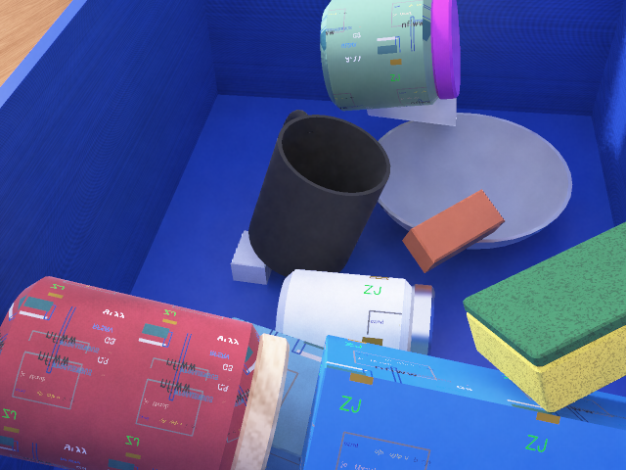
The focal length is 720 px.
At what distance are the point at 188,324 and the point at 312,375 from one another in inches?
4.19

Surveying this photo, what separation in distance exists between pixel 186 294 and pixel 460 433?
12.20 inches

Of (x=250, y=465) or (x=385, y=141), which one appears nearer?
(x=250, y=465)

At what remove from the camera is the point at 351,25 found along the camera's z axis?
52.9 cm

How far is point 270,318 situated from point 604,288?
0.28 metres

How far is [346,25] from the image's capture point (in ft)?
1.74

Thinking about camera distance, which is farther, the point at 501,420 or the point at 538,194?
the point at 538,194

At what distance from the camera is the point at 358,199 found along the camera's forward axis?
492 mm

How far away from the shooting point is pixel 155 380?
307mm

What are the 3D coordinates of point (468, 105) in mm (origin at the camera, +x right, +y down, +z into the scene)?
(157, -131, 724)

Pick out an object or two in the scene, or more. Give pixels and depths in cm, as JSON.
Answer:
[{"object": "jar", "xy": [356, 309], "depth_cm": 45.8}, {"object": "bowl", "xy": [471, 165], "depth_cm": 65.0}, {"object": "mug", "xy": [311, 211], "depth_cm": 49.8}, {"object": "block", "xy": [453, 230], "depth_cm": 50.8}]

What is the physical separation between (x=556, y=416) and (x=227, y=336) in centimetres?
14.7

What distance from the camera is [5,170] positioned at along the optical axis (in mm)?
377

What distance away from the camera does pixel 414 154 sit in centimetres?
64.8

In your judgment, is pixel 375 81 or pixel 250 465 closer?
pixel 250 465

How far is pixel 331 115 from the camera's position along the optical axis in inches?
28.64

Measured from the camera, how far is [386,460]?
0.987ft

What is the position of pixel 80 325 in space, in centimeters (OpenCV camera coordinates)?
(-10.2, 4.0, 31.3)
